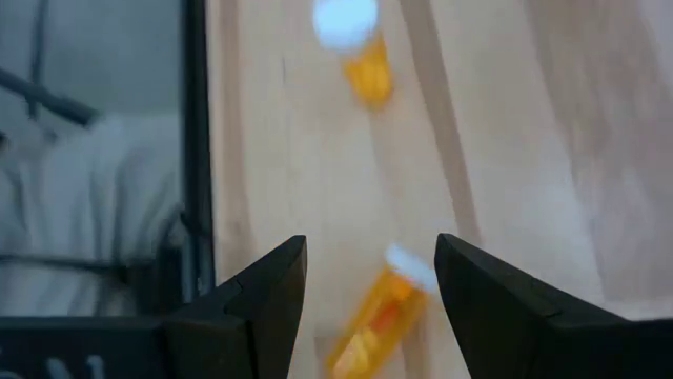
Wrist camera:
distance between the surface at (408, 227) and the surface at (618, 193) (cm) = 9.0
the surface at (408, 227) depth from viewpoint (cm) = 16.5
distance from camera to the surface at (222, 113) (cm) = 21.0
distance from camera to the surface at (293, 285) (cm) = 8.8
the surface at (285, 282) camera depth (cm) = 8.0
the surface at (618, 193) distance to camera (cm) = 14.3
